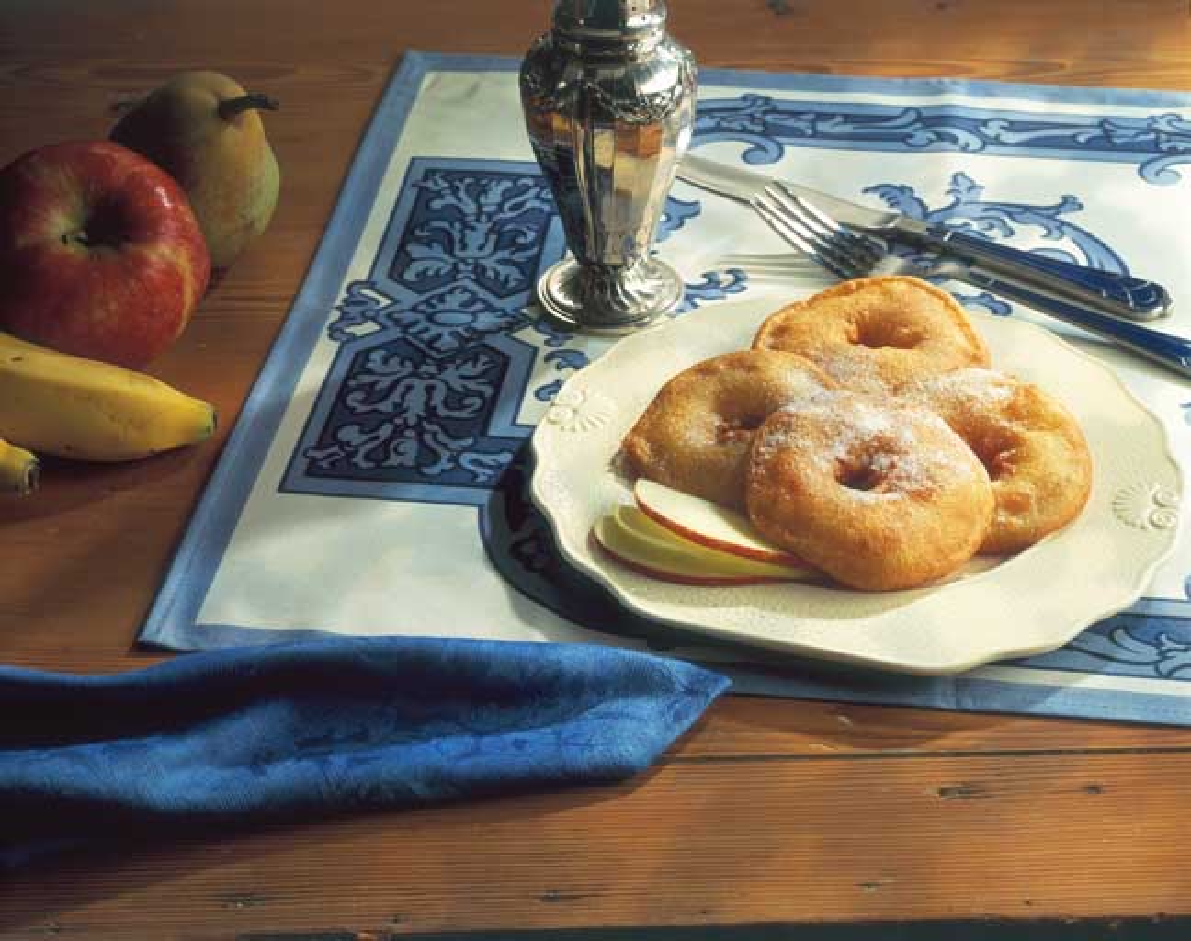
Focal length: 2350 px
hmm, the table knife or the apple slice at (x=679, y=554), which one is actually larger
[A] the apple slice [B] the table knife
B
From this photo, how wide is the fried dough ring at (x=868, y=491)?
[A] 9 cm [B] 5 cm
A
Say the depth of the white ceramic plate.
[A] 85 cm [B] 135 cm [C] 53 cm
A
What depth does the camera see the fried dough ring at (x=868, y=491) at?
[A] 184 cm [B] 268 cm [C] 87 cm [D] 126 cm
C
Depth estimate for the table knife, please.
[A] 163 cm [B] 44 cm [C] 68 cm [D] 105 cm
D
